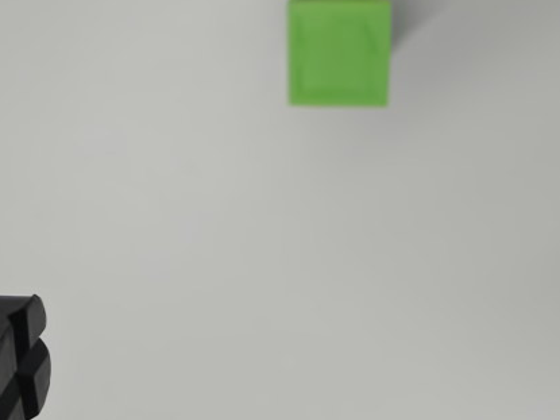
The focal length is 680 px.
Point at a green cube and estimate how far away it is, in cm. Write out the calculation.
Location: (338, 27)
Endpoints: (289, 48), (390, 48)
Size in pixels = 390 - 289 = 101 px
True size ≈ 5.3 cm
Distance = focal length * true size / size in pixels = 680 * 5.3 / 101 = 35.7 cm
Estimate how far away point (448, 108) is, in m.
0.471
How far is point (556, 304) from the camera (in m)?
0.515
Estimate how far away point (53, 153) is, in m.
0.484
